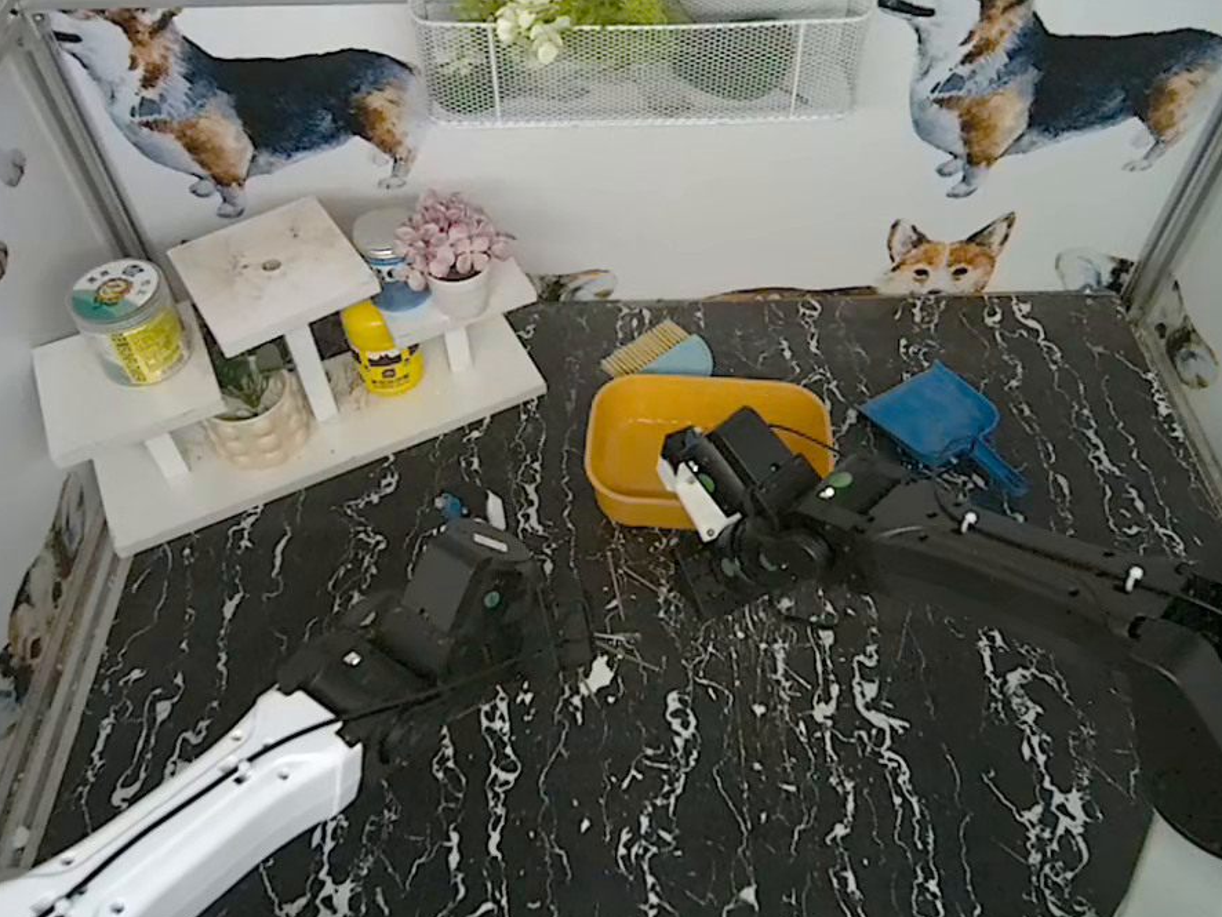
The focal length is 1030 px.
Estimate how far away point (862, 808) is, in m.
0.863
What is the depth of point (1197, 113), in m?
1.099
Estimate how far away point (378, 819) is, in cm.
86.1
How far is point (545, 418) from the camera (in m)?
1.138
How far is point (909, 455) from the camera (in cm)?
108.3
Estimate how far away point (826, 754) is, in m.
0.889
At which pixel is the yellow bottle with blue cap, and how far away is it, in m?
(388, 368), 1.093 m
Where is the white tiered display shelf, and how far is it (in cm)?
(316, 375), 106.2 cm
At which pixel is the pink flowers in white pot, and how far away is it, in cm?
(447, 248), 92.9 cm
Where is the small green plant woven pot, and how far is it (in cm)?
(264, 415), 102.7 cm
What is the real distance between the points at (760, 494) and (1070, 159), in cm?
67.7
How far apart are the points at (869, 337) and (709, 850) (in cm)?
61.9
